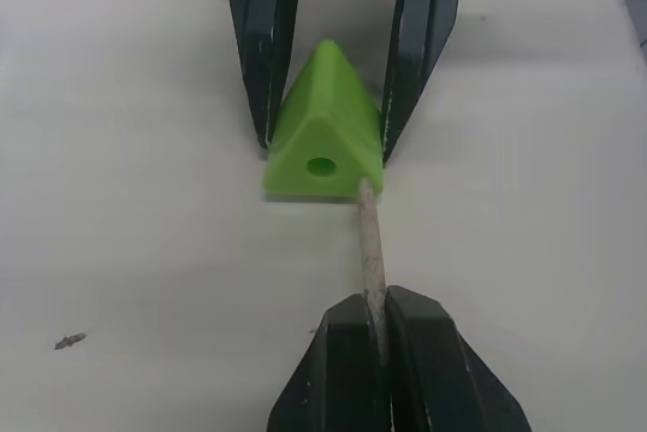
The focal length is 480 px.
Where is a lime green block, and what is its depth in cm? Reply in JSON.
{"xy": [324, 129], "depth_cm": 11.0}
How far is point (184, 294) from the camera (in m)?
0.117
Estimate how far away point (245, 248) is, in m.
0.123
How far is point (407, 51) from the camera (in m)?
0.123
